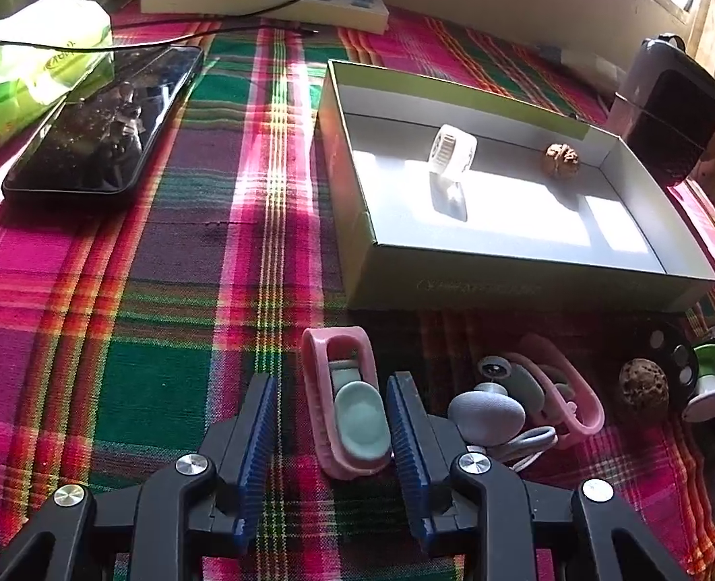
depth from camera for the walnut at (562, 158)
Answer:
about 24.3 centimeters
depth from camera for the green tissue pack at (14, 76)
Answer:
about 14.6 centimeters
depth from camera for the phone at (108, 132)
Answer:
about 17.1 centimeters
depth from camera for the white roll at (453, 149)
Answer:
about 20.3 centimeters
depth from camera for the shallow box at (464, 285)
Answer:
about 15.0 centimeters
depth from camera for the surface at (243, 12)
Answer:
about 32.8 centimeters
